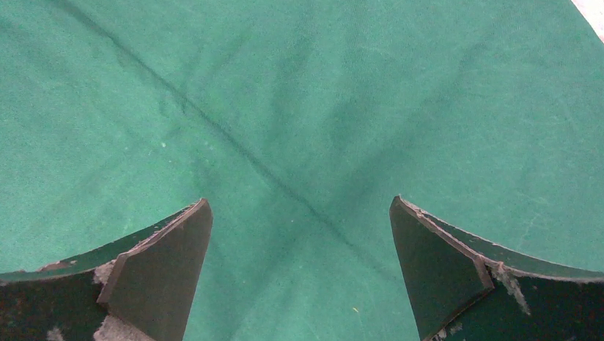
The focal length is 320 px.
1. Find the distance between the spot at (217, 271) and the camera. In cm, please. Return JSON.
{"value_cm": 22.9}
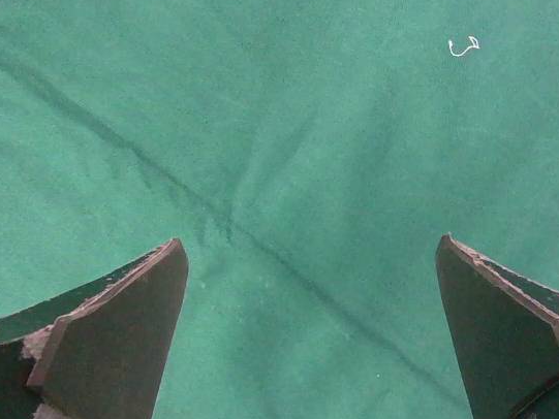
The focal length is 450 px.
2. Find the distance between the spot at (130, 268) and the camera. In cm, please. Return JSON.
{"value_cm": 11.8}
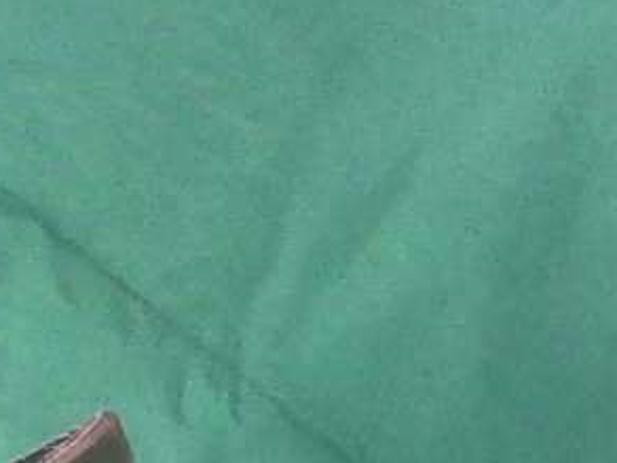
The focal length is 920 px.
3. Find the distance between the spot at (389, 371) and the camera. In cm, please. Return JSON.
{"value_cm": 22.5}
